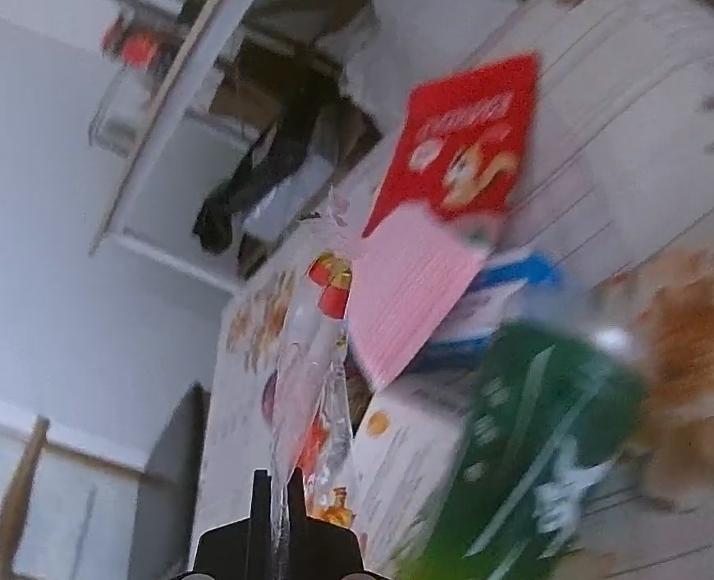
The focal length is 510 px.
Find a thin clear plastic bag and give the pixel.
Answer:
(310, 367)

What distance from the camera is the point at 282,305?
583mm

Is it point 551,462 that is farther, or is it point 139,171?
point 139,171

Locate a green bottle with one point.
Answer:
(540,449)

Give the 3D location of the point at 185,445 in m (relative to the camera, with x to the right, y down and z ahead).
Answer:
(-0.311, 0.283, 0.856)

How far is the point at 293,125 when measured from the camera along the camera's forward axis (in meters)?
1.12

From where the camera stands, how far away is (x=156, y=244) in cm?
121.1

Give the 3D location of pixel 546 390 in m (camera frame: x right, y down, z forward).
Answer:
(0.065, 0.032, 0.160)

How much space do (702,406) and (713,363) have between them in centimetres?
1.7

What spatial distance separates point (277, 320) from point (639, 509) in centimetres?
46.2

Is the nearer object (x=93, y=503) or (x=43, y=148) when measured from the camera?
(x=93, y=503)

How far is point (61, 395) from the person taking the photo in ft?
4.50

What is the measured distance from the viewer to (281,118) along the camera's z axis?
4.032ft

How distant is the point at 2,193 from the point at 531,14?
182.8 cm

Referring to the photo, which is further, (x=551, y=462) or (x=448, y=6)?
(x=448, y=6)

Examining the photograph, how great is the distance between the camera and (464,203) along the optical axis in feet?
1.11

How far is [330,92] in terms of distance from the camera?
1.22 meters

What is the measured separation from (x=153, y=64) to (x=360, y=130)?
20.36 inches

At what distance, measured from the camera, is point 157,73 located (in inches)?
29.93
